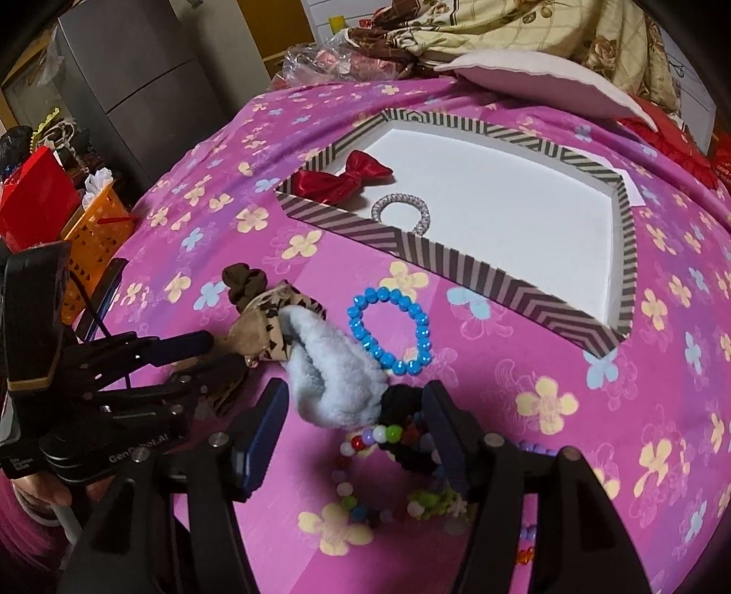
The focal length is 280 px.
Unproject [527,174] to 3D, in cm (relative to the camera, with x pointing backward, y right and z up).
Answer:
(-24.3, 19.8, 15.7)

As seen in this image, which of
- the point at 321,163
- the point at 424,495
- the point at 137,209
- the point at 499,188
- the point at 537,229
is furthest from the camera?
the point at 137,209

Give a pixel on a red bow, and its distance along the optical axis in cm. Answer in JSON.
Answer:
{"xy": [347, 181], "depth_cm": 25.7}

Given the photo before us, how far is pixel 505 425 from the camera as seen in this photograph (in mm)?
143

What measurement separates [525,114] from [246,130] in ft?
1.919

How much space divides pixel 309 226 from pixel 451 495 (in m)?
0.260

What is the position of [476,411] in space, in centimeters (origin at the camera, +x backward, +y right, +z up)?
(-15.3, 7.6, -6.1)

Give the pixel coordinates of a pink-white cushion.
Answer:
[544, 82]

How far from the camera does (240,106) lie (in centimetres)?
127.4

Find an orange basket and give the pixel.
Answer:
[92,247]

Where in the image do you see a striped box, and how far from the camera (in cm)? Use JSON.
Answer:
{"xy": [457, 270], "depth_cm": 18.4}

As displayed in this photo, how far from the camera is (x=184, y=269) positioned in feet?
0.963

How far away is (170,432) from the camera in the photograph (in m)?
0.100

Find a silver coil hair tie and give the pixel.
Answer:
[401, 213]

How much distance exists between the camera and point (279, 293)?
6.94 inches

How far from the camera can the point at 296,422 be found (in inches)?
6.95

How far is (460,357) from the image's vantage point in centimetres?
17.3

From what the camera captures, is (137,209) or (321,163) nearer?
(321,163)

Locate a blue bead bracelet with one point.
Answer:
[393,329]

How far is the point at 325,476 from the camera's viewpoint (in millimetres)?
154

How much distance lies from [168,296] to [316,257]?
18.7 centimetres

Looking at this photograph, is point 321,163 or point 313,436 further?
point 321,163

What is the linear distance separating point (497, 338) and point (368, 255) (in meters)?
0.125
